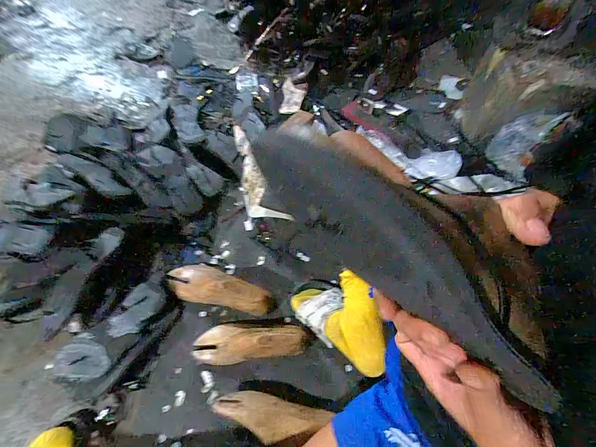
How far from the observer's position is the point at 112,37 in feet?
3.879

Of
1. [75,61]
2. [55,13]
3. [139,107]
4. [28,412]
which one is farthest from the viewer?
[55,13]

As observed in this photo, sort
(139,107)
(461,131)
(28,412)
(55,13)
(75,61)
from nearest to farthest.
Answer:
(28,412), (461,131), (139,107), (75,61), (55,13)

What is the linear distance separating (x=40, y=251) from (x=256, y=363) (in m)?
0.496

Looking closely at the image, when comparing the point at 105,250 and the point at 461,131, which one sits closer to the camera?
the point at 105,250

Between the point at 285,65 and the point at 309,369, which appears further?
the point at 285,65

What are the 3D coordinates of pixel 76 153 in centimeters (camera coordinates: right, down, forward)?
(-54.3, -17.1, 68.9)

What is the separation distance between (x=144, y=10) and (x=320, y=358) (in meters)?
1.548

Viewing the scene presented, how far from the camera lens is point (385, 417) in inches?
14.67

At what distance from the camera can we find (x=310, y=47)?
94.8 cm

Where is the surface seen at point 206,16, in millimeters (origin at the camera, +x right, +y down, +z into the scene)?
(-385, -862, 1173)

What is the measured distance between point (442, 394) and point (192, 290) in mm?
510

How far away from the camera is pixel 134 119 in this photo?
96.1 cm

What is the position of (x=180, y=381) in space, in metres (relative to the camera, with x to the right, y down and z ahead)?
(-0.235, 0.314, 0.558)

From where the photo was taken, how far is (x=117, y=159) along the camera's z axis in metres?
0.680

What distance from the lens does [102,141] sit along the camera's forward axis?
2.290 feet

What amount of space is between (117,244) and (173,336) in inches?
9.82

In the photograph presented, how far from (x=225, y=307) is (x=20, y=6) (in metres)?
1.700

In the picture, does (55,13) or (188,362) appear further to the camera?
(55,13)

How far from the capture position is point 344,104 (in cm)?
100.4

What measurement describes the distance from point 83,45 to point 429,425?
5.228ft

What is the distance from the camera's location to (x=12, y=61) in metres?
1.096

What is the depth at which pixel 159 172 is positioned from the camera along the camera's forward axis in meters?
0.715
